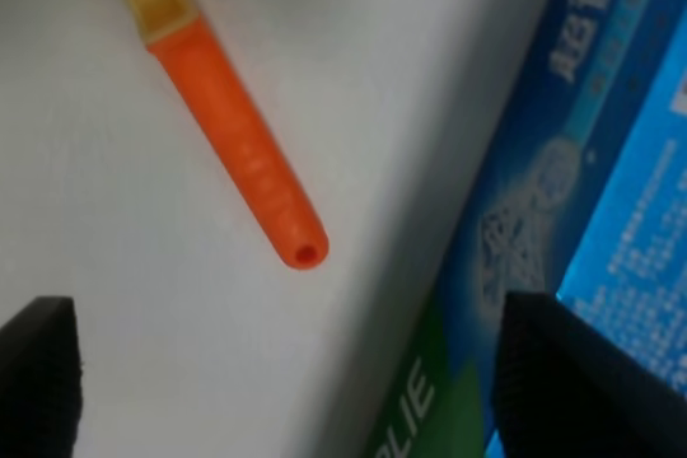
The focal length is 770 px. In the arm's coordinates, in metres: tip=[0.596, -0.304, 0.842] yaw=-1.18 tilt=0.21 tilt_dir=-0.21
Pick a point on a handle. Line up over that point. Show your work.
Handle: at (243, 154)
Spot straight below the gripper: (243, 199)
Error right in the image ≈ 0.000 m
Error up in the image ≈ 0.012 m
Image right, in the arm's axes = (cos(yaw), sin(yaw)) = (cos(-1.18), sin(-1.18)) = (0.381, -0.925)
Image up, in the arm's axes = (-sin(yaw), cos(yaw)) = (0.925, 0.381)
Move = error right × image right + error up × image up = 0.000 × (0.381, -0.925) + 0.012 × (0.925, 0.381) = (0.011, 0.005) m
New position = tip + move = (0.596, -0.304) + (0.011, 0.005) = (0.607, -0.299) m
Distance to move = √(0.011² + 0.005²) = 0.012 m
Lined up before moving (within 0.02 m)? 0.012 < 0.02, so yes
